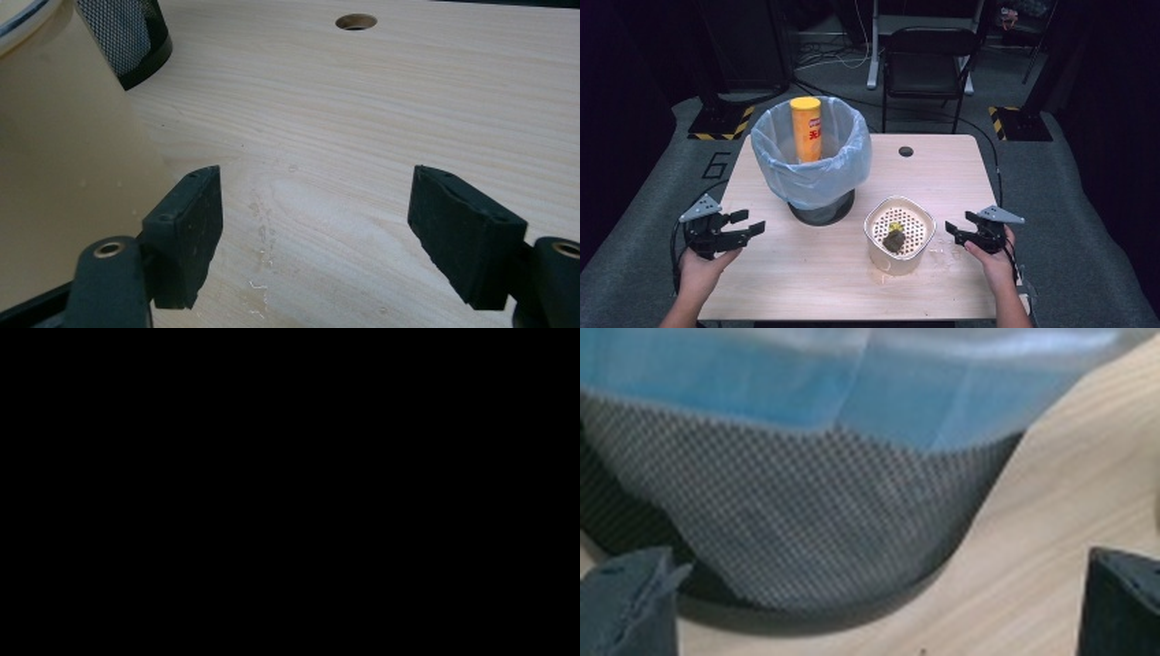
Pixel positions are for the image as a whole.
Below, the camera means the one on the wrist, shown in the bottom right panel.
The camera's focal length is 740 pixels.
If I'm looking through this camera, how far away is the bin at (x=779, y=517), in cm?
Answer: Roughly 25.0 cm.
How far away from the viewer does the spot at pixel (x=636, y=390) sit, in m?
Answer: It's 0.175 m away.
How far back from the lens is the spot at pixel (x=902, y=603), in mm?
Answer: Estimated at 311 mm.
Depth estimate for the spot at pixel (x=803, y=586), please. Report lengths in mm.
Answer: I'd say 271 mm.
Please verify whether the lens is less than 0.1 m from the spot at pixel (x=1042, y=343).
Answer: nope
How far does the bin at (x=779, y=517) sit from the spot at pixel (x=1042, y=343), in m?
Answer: Roughly 0.106 m in a straight line.
